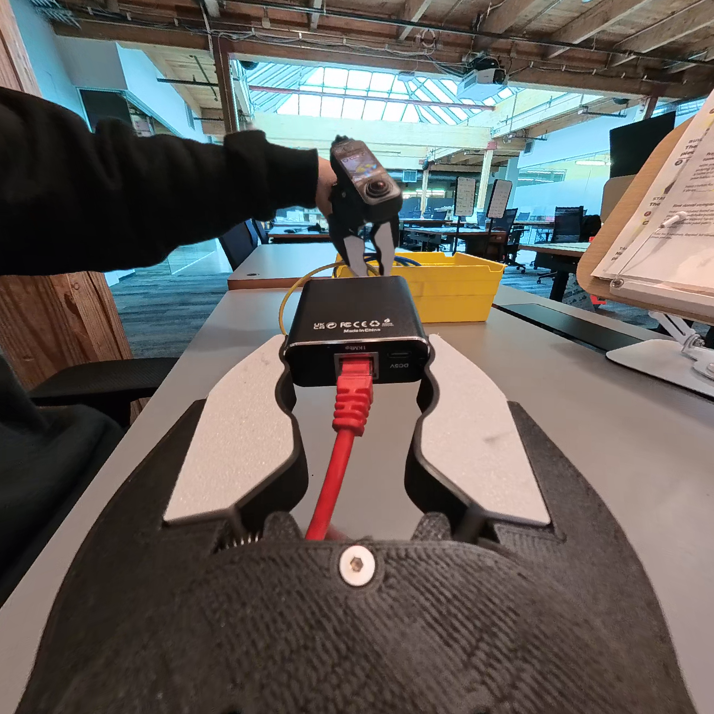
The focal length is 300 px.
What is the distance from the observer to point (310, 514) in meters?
0.194

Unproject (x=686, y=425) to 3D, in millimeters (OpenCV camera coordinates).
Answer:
(306, 64, 279)

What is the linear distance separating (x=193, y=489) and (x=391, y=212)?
313 mm

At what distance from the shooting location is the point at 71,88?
3789mm

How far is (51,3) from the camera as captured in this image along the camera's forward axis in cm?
320.9

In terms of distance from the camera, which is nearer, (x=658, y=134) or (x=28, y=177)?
(x=28, y=177)

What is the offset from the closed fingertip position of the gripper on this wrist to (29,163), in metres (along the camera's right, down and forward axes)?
(-0.301, -0.170, 0.131)

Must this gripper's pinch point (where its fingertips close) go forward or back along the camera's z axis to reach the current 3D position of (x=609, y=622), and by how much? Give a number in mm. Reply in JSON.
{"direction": "back", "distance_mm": 98}

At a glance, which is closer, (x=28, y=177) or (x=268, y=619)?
(x=268, y=619)

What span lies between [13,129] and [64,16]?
5.650m

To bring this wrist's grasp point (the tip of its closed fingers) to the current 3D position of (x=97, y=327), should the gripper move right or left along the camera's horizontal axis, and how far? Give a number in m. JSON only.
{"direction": "left", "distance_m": 0.650}

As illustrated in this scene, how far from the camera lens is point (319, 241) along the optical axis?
116.47 inches

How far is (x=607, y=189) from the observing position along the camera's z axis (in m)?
1.659

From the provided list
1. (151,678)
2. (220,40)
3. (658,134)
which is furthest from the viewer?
(220,40)

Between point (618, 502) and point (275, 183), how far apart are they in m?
0.454

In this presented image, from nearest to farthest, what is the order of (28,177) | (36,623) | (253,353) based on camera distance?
(253,353)
(36,623)
(28,177)

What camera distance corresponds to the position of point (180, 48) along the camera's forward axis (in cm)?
391.7

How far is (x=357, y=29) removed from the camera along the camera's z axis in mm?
4134

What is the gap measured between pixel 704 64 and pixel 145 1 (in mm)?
7958

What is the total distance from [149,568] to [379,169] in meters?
0.348

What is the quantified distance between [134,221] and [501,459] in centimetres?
42.6

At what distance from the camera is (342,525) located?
7.34 inches

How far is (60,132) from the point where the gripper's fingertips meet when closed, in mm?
379

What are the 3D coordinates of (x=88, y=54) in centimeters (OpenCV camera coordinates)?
(-337.3, -379.3, 376.1)

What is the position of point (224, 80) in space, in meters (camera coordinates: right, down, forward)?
(-1.803, -3.770, 4.085)

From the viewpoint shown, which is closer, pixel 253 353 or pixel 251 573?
pixel 251 573

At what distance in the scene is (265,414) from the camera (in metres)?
0.085
